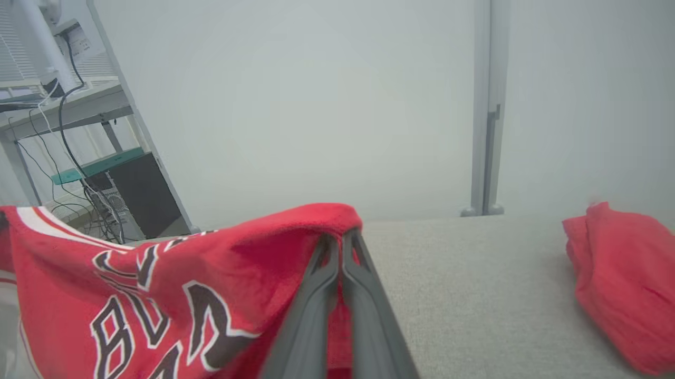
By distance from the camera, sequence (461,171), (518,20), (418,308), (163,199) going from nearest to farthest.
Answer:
(418,308) < (518,20) < (461,171) < (163,199)

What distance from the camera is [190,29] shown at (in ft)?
2.105

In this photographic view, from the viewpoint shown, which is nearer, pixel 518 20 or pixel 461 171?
pixel 518 20

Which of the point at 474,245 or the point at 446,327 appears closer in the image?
the point at 446,327

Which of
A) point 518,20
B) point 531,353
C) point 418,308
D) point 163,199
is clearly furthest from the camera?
point 163,199

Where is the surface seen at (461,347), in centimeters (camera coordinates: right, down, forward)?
(10.8, 11.9, 22.7)

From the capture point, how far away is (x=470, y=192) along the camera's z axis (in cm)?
69.0

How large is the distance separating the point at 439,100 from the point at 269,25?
436 mm

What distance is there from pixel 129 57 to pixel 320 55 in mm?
553

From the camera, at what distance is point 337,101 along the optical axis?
65.5cm

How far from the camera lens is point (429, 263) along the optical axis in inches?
13.22

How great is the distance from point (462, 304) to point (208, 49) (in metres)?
0.790

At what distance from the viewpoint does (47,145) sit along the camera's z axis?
5.943ft

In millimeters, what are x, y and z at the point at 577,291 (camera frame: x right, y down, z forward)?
(224, 75, 237)

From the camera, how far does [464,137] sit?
0.633m

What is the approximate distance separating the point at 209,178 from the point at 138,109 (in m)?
0.281

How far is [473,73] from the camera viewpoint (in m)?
0.569

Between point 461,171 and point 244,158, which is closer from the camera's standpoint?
point 461,171

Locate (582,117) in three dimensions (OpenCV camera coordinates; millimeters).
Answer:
(542, -210, 559)

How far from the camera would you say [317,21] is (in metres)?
0.583

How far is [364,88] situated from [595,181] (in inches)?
23.64

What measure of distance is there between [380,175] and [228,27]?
1.729 feet

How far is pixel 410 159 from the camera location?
2.242 ft
